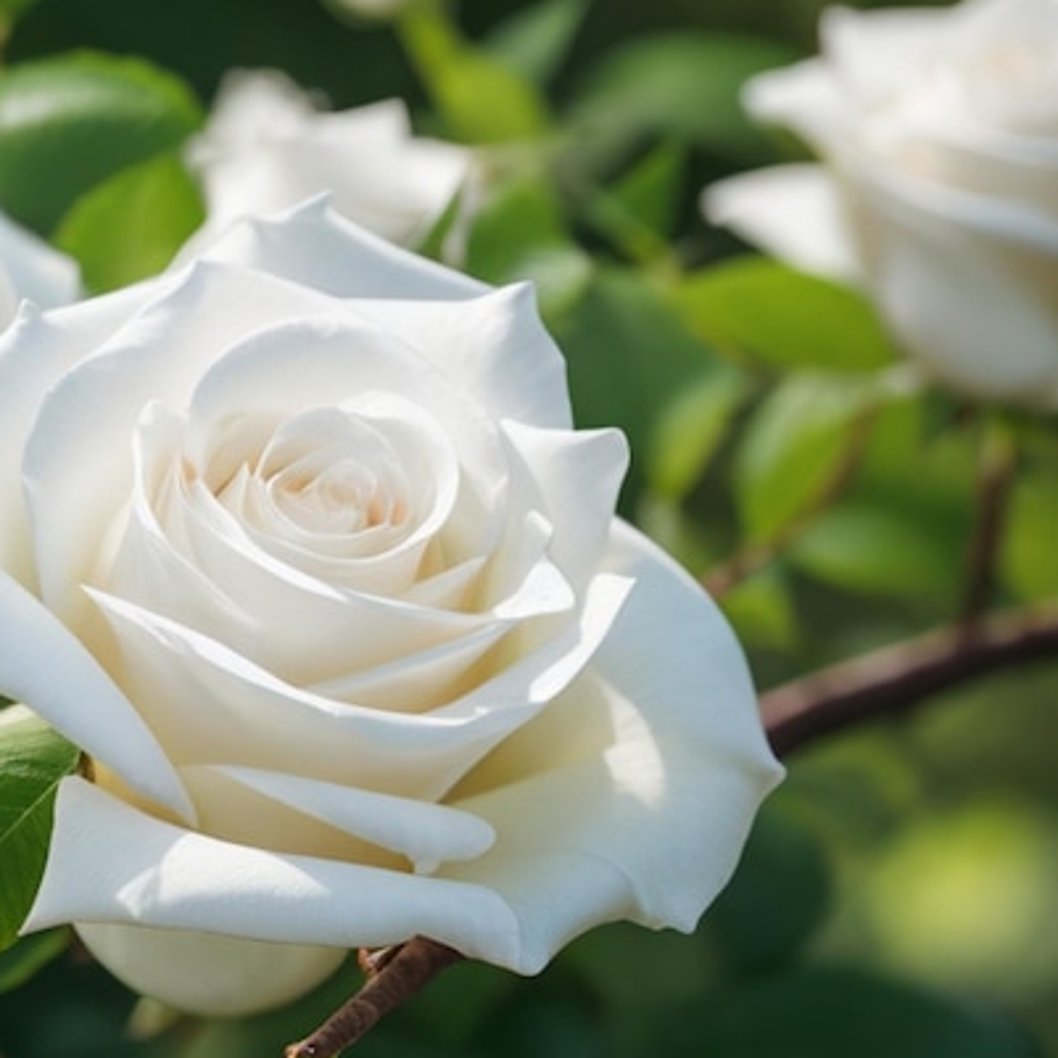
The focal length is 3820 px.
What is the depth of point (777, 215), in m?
0.55
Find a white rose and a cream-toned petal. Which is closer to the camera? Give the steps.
White rose: pixel (323, 159), depth: about 48.4 cm
Cream-toned petal: pixel (790, 217), depth: about 55.4 cm
Compare the depths: 48.4 < 55.4
Closer to the camera: white rose
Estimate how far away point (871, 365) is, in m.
0.54
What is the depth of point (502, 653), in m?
0.40
